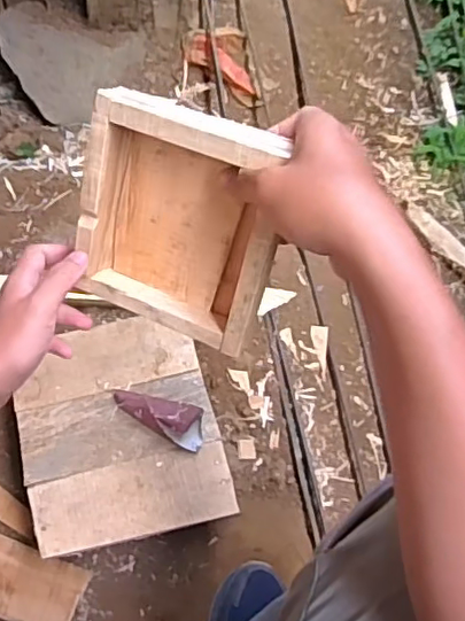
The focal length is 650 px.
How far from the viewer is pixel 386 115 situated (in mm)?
1317

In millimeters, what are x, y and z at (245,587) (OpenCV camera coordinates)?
(15, 334, 752)

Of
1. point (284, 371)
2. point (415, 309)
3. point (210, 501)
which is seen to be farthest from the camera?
point (284, 371)

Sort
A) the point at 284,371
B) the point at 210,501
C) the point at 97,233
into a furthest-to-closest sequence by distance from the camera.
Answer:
the point at 284,371
the point at 210,501
the point at 97,233

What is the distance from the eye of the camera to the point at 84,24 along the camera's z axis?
3.967ft

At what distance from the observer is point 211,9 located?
4.172 feet

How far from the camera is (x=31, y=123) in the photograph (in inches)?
44.19

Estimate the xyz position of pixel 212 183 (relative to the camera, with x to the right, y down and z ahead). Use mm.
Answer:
(-16, -87, 479)

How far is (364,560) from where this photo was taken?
0.416 meters

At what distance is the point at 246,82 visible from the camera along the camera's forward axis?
4.078 feet

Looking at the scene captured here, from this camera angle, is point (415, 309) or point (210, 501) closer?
point (415, 309)

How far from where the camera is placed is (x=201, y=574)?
2.551 ft

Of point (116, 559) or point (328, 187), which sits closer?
point (328, 187)

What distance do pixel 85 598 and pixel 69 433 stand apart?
0.693ft

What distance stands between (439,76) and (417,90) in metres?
0.044

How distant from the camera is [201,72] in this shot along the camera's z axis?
48.60 inches

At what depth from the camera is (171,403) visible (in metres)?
0.757

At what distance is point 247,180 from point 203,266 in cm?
10.0

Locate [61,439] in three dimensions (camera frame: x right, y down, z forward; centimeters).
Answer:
(-20.6, 15.5, 74.8)

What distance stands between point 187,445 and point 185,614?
21.2 cm

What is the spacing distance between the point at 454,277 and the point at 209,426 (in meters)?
0.554

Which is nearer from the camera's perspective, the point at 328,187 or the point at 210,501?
the point at 328,187

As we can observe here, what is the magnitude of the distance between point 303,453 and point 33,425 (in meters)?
0.373
